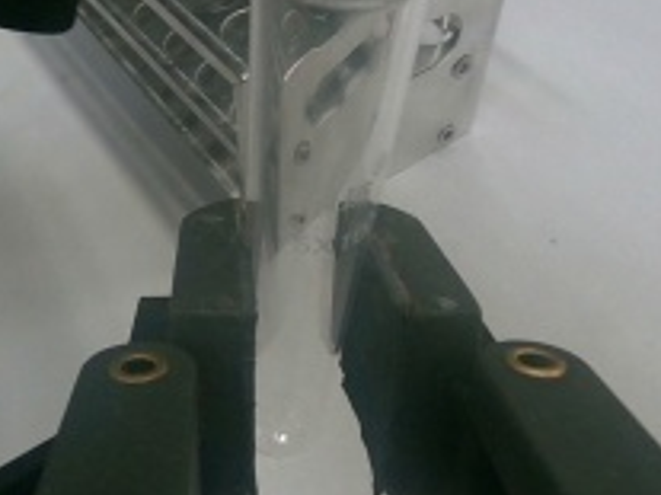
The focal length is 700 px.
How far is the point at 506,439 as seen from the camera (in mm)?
69

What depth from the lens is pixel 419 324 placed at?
7.9 centimetres

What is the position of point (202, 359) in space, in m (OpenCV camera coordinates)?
(-0.015, 0.013, 0.078)

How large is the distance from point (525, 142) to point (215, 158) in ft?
0.40

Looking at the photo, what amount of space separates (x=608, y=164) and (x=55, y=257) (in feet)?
0.67

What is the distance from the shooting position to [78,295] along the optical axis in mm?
227

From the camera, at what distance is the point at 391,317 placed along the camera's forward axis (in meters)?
0.08

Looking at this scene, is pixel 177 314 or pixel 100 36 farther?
pixel 100 36

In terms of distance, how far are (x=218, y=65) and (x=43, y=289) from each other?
0.10 m

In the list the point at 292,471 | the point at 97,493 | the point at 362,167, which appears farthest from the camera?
the point at 292,471

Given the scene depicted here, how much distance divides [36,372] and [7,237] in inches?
2.36

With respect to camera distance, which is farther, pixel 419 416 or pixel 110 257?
pixel 110 257

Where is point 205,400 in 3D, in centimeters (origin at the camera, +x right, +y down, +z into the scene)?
(-1.5, 1.8, 7.9)

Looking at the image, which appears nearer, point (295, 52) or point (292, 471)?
point (295, 52)

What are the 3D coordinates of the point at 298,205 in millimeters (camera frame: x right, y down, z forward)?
(-4, -5, 80)

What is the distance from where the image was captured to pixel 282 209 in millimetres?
81

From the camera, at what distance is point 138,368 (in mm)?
74

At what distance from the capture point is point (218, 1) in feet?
0.69

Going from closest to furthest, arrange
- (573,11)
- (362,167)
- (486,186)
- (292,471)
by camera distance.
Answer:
(362,167) → (292,471) → (486,186) → (573,11)

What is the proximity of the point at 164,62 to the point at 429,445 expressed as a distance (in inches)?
7.23

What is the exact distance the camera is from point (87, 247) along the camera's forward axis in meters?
0.24

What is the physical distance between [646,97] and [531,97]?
44mm

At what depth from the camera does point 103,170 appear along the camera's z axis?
0.26 m
